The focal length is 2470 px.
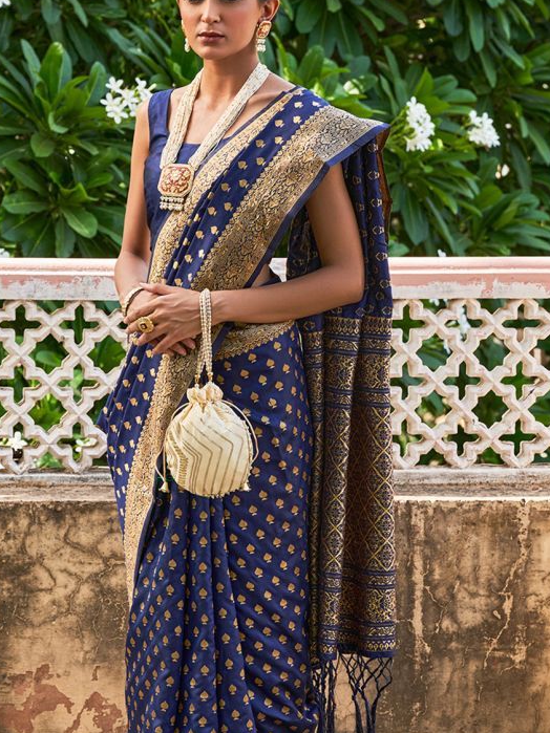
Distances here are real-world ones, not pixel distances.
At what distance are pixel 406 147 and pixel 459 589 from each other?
2265 mm

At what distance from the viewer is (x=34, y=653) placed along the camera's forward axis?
6.16 m

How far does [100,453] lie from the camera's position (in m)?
6.36

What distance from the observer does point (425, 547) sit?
6.26 meters

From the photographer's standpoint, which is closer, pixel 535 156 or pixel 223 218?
pixel 223 218

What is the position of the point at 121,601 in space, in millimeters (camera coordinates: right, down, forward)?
(-386, 590, 6179)

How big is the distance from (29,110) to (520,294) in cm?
182

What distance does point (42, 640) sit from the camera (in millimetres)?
6161

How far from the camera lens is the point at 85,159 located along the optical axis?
7.59m

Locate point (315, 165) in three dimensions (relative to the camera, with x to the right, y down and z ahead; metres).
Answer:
(0.08, -0.40, 4.93)

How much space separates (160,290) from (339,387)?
0.48 metres

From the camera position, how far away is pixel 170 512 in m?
5.00

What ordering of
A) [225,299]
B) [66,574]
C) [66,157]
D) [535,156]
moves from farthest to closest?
[535,156], [66,157], [66,574], [225,299]

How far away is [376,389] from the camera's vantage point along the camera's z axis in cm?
525

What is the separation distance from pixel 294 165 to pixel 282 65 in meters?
2.93

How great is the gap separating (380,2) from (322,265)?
3.93m

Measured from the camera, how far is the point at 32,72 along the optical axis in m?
7.44

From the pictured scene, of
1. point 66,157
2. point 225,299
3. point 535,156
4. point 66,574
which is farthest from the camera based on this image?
point 535,156

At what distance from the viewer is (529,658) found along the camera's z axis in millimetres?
6364

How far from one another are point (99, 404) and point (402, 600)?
132 centimetres

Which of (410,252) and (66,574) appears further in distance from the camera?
(410,252)

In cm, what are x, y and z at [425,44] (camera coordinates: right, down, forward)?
(56, -120, 923)

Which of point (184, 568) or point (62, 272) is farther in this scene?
point (62, 272)
